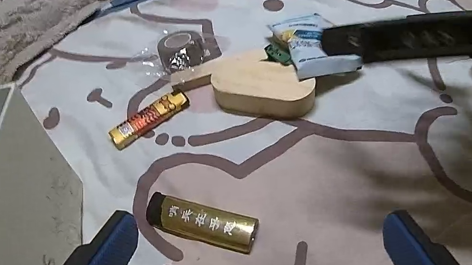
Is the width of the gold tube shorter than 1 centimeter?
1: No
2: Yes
1
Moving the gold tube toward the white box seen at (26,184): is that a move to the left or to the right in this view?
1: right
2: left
2
